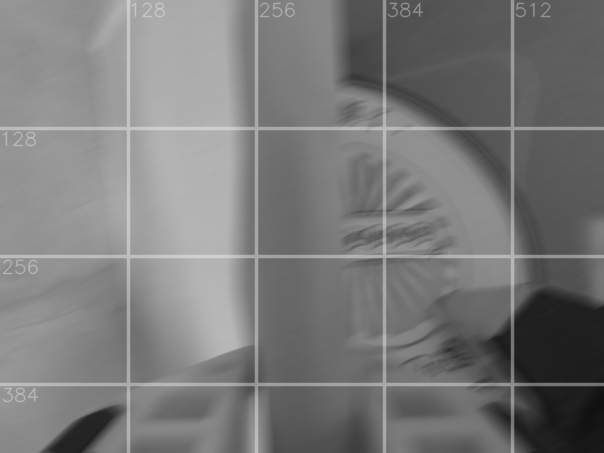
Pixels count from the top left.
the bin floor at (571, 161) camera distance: 244mm.
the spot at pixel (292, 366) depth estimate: 66mm.
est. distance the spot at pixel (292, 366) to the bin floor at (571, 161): 264mm.
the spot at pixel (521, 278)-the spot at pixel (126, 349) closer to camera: The spot at pixel (521, 278).
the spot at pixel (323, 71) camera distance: 65mm.
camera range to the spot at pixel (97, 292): 208mm.
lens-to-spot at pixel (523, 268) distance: 189mm.
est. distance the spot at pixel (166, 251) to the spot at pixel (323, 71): 122mm.
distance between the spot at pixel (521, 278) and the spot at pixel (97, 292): 228mm.
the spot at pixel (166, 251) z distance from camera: 163mm.
